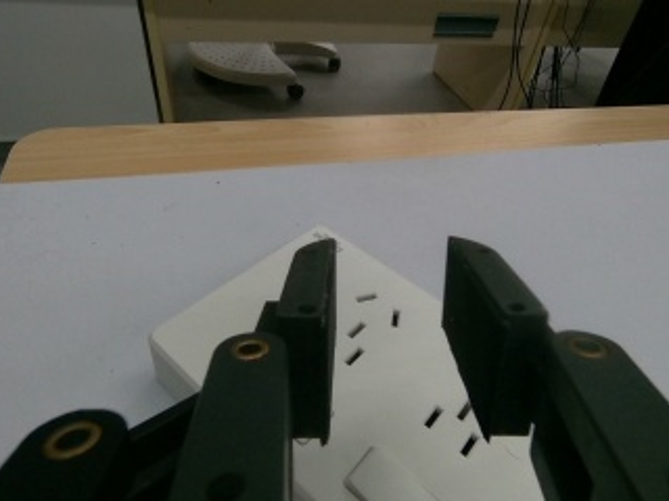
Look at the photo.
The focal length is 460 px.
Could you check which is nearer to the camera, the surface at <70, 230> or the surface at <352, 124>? surface at <70, 230>
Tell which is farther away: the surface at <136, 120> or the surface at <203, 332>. surface at <136, 120>
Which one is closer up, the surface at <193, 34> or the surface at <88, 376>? surface at <88, 376>
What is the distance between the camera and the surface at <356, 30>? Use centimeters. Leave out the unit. 127.5
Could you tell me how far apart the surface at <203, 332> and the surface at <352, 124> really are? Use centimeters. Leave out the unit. 25.5
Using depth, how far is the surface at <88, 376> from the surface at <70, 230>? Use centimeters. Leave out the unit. 8.4
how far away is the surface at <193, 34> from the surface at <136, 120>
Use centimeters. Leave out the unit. 28.4
